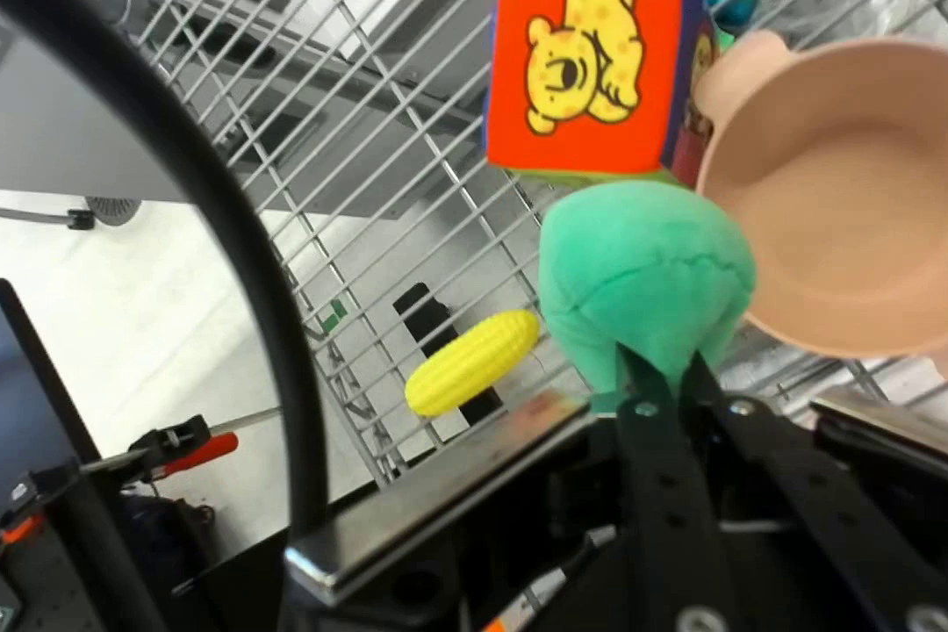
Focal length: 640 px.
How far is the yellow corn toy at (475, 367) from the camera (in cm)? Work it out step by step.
Physical span ≈ 3.1 cm
Edge pixels: (456, 338), (488, 386)
Span in pixels = sqrt((488 - 456)^2 + (386 - 338)^2) = 58 px
Distance from the camera = focal length * physical span / span in pixels = 640 * 3.1 / 58 = 34.2 cm
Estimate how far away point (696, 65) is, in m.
0.25
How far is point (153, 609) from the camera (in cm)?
44.5
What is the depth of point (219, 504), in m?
1.53
